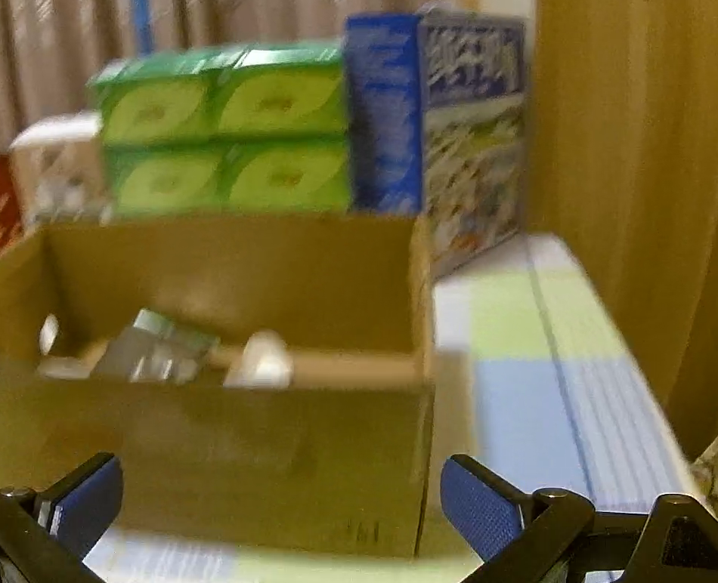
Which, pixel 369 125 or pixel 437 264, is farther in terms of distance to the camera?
pixel 437 264

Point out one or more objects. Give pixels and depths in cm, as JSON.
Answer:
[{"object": "open cardboard box", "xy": [209, 429], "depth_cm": 25.8}, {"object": "blue milk carton", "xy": [440, 135], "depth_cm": 54.6}]

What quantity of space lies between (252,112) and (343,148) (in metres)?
0.097

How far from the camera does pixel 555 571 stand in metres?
0.073

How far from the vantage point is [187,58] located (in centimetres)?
53.2

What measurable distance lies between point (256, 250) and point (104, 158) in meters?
0.257

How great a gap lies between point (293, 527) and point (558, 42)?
24.25 inches

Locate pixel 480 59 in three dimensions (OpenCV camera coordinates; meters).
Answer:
(0.135, -0.247, 0.562)

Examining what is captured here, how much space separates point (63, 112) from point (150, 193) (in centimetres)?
116.4

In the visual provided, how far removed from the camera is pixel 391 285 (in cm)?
45.0

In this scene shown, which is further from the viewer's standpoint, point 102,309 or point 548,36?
point 548,36

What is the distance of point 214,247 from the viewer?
17.61 inches

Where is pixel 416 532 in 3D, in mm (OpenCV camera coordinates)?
(34, 129, 286)

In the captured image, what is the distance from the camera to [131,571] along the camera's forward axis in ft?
0.940

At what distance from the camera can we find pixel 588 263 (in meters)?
0.749

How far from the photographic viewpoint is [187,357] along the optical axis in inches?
16.28

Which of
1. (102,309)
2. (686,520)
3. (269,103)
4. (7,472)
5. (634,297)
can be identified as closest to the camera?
(686,520)

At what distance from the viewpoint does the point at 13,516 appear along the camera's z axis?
0.236 feet
